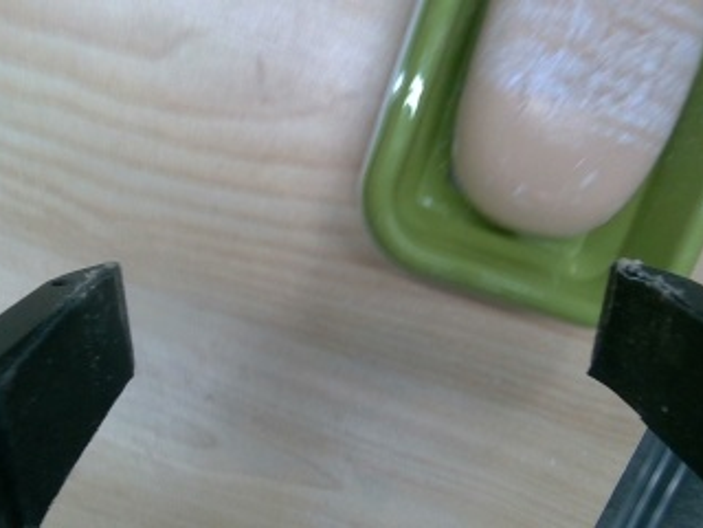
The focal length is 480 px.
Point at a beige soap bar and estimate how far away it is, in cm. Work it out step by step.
Position in the image: (583, 71)
Edge pixels: (471, 73), (669, 132)
Apparent size = √((669 - 471)² + (132 - 73)²) = 207 px
Actual size ≈ 5.3 cm
Distance = focal length · actual size / apparent size = 480 · 5.3 / 207 = 12.3 cm
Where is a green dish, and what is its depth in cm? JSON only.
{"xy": [543, 273], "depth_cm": 13.8}
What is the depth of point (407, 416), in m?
0.17
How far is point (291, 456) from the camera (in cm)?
17.6
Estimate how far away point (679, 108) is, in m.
0.12
